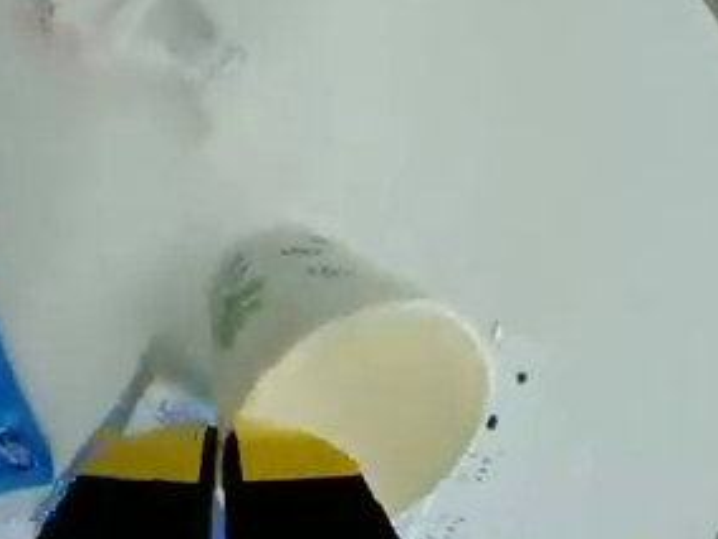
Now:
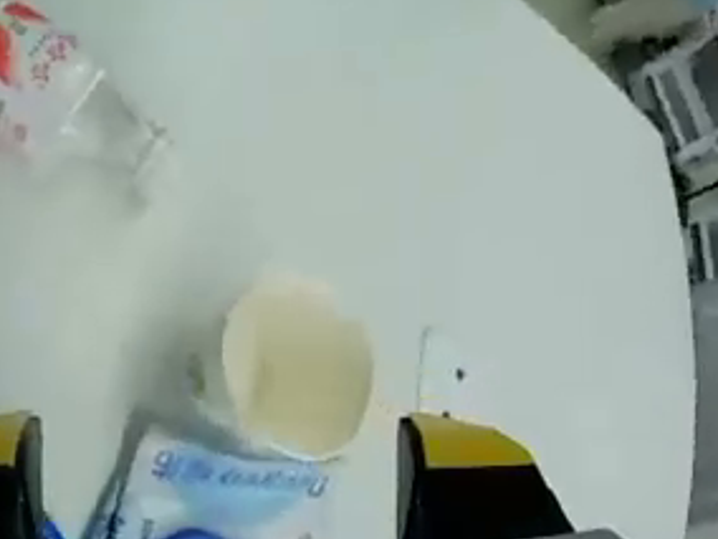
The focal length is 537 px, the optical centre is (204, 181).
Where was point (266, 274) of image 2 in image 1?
[328, 221]
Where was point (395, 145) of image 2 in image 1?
[506, 100]
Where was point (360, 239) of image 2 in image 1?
[444, 199]
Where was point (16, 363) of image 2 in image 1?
[39, 274]
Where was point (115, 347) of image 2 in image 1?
[144, 274]
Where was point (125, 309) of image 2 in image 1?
[163, 236]
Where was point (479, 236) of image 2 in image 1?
[578, 220]
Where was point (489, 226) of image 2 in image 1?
[592, 211]
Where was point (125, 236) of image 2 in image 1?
[177, 157]
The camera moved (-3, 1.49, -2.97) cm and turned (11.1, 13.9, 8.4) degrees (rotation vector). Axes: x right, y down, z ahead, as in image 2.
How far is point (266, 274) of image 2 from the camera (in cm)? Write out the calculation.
In image 1: (328, 221)
Lens distortion: small
Without the rotation = (328, 221) rotated by (-11.1, -13.9, -8.4) degrees = (210, 317)
Disparity in x = 210 − 266 = -56 px
Pixels from centre = 210 − 204 = 6 px
Depth = (focal length × move right − pixels from centre × move ahead) ÷ disparity = (537 × (-3) − 6 × (-2.97)) ÷ (-56) = (-1611 − (-17.82)) ÷ (-56) = -1593.18 ÷ (-56) = 28.4 cm
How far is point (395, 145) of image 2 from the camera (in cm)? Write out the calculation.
In image 1: (506, 100)
Lens distortion: too large to triangulate
Estimated depth ≈ 37.0 cm
